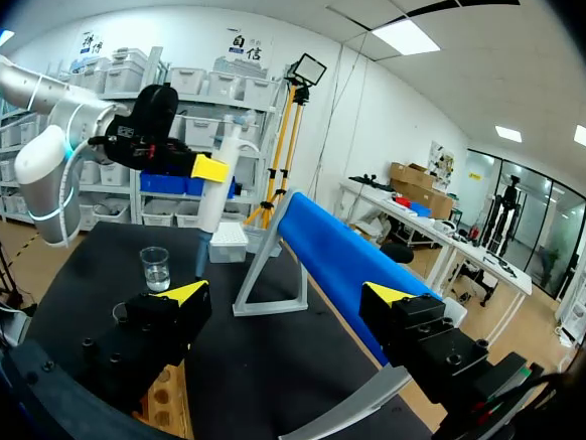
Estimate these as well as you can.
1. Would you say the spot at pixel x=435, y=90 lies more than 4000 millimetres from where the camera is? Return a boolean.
False
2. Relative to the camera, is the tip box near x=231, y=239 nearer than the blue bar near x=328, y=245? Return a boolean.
False
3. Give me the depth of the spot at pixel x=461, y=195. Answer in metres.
About 4.247 metres.
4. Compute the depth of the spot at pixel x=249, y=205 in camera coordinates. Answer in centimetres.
235.8 centimetres or so.
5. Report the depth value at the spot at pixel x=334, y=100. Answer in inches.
Roughly 92.0 inches.
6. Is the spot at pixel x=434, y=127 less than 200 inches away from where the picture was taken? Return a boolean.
True
